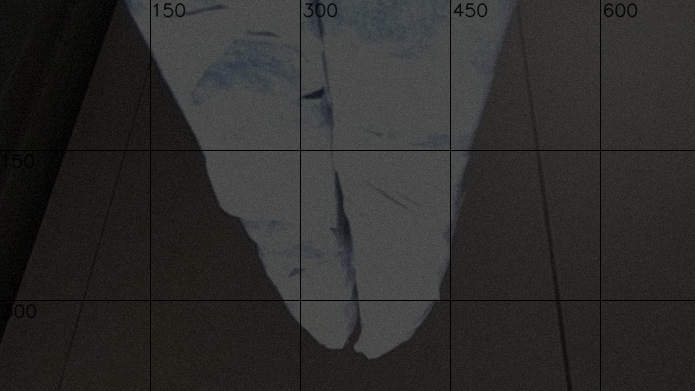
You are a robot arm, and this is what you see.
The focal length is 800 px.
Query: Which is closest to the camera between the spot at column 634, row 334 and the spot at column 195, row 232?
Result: The spot at column 634, row 334
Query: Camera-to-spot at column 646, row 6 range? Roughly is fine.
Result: 133 cm
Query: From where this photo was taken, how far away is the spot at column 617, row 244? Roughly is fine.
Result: 99 cm
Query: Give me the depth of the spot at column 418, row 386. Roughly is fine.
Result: 88 cm
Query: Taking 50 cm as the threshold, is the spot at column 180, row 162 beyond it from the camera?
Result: Yes
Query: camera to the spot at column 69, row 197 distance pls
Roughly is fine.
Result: 113 cm
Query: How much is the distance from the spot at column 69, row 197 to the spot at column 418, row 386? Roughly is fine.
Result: 56 cm
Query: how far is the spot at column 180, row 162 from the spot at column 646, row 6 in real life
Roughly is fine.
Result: 80 cm
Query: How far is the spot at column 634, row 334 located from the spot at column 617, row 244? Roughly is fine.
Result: 13 cm
